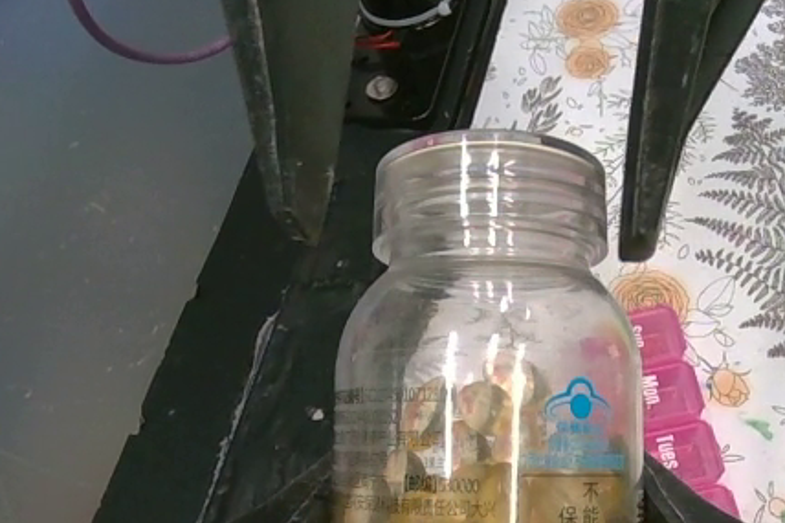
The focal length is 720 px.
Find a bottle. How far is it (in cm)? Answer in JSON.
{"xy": [488, 454], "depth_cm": 9.7}
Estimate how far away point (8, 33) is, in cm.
53.8
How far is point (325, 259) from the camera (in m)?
0.40
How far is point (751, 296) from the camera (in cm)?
34.7
